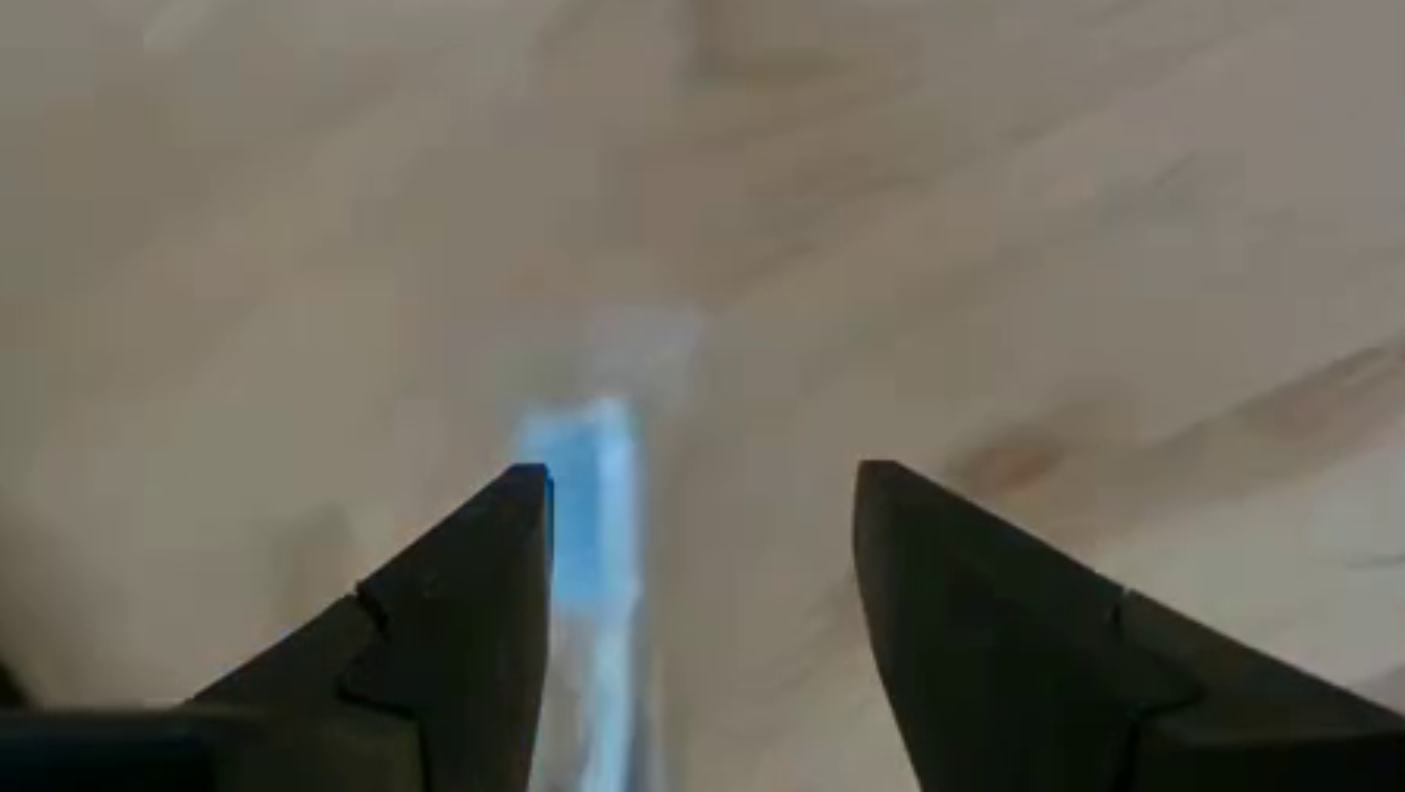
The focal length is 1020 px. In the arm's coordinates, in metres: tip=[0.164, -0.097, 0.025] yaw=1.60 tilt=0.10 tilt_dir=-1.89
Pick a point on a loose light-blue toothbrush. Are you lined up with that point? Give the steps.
Loose light-blue toothbrush: pixel (592, 499)
Spot straight below the gripper: (698, 371)
Gap right in the image ≈ -0.016 m
Gap up in the image ≈ -0.021 m
Image right, in the arm's axes = (cos(yaw), sin(yaw)) = (cos(1.60), sin(1.60)) = (-0.029, 1.000)
Image up, in the arm's axes = (-sin(yaw), cos(yaw)) = (-1.000, -0.029)
Move = gap right * image right + gap up * image up = -0.016 * (-0.029, 1.000) + (-0.021) * (-1.000, -0.029) = (0.021, -0.015) m
New position = tip + move = (0.164, -0.097) + (0.021, -0.015) = (0.185, -0.112) m
Length of the move = sqrt(0.021^2 + (-0.015)^2) = 0.026 m
Lined up (within 0.02 m)? 0.026 >= 0.02, so no
